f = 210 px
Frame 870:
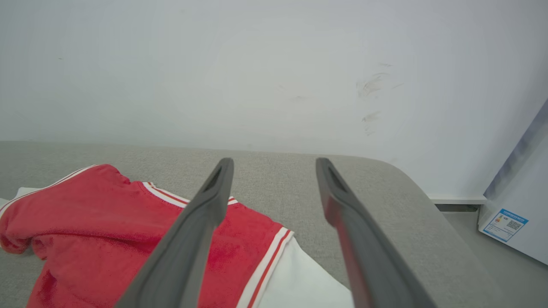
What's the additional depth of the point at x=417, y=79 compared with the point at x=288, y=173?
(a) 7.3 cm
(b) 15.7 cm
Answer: b
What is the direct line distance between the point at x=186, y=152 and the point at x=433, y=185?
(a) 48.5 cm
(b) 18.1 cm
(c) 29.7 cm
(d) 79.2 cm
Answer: d
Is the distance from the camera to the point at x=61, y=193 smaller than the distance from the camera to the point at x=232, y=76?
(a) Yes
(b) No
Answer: a
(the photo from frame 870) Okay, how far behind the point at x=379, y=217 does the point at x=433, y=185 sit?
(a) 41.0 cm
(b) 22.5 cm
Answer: a
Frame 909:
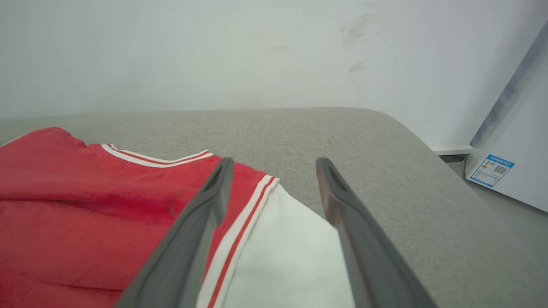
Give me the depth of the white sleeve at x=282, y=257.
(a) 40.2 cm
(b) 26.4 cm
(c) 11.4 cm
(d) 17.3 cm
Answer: d
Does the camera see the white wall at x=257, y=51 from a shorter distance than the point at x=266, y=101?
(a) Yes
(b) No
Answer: a
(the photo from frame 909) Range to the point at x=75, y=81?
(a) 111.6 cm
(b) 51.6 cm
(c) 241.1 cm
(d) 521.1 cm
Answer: b
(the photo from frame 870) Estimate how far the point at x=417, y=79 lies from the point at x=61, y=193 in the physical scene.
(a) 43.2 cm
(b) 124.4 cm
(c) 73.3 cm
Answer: c
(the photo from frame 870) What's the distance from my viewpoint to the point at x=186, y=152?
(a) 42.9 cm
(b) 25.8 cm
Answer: a
